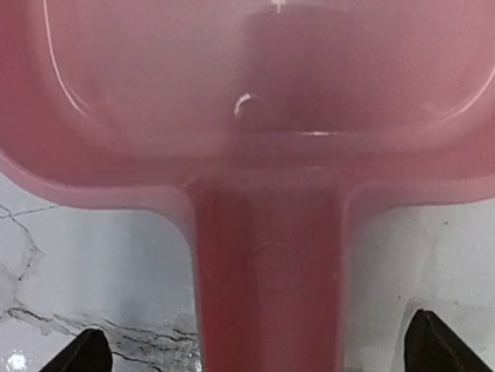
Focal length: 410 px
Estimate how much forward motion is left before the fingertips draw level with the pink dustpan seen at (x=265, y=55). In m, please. Around 0.031 m forward.
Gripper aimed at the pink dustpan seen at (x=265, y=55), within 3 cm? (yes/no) No
